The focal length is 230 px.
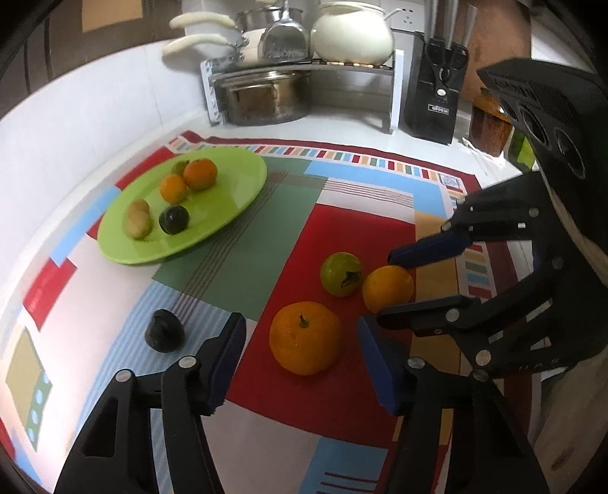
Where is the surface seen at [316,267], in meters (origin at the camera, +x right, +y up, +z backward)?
(0.012, -0.007, -0.176)

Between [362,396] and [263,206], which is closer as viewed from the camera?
[362,396]

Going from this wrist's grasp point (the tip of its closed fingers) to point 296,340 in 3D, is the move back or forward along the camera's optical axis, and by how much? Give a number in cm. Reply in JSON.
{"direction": "back", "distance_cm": 2.4}

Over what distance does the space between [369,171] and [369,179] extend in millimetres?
22

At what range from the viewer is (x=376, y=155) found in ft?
1.00

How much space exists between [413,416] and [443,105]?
472 mm

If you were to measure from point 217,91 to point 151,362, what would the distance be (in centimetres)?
52.0

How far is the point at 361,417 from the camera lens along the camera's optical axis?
0.10 meters

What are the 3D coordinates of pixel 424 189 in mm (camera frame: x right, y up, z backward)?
(147, 82, -244)

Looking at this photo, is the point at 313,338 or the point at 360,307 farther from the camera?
the point at 360,307

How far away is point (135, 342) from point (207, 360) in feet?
0.38

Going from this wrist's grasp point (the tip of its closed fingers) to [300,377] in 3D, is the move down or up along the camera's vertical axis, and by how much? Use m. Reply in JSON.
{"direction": "down", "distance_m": 0.035}

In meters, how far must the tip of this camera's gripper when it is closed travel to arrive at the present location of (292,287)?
0.04

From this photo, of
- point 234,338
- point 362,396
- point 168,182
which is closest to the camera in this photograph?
point 234,338

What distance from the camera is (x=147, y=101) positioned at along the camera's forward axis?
28.7cm

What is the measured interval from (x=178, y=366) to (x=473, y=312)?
121 mm

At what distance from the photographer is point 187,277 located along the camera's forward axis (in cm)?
17.5

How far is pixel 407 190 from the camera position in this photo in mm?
241

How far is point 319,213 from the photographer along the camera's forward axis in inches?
8.56

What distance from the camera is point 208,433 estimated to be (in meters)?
0.10

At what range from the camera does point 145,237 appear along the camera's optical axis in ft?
0.66

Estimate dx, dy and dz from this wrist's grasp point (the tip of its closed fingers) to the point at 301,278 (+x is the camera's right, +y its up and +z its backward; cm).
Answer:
(0.1, 2.0, -4.0)

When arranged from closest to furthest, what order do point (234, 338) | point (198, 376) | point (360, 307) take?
point (198, 376) → point (234, 338) → point (360, 307)

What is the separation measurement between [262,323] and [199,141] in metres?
0.40

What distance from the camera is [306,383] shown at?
12.1 cm

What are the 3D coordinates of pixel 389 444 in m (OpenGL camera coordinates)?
(0.049, -0.103, -0.092)

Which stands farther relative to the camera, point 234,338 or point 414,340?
point 414,340
